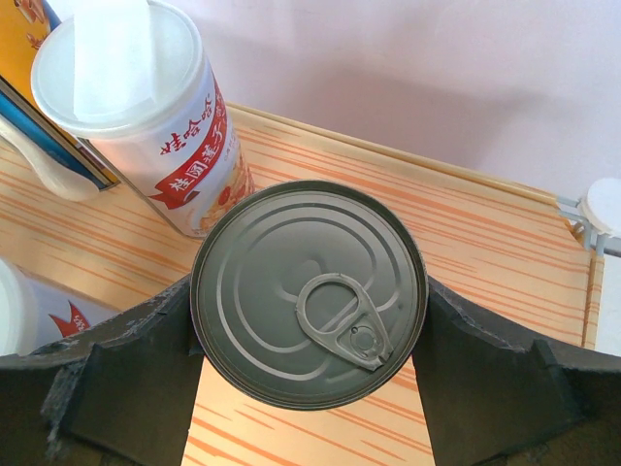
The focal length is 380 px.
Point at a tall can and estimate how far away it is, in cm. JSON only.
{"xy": [171, 146], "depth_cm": 15.6}
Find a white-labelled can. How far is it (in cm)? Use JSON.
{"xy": [42, 313], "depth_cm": 11.8}
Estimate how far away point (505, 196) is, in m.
0.242
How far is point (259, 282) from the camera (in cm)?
11.5
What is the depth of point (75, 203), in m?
0.258
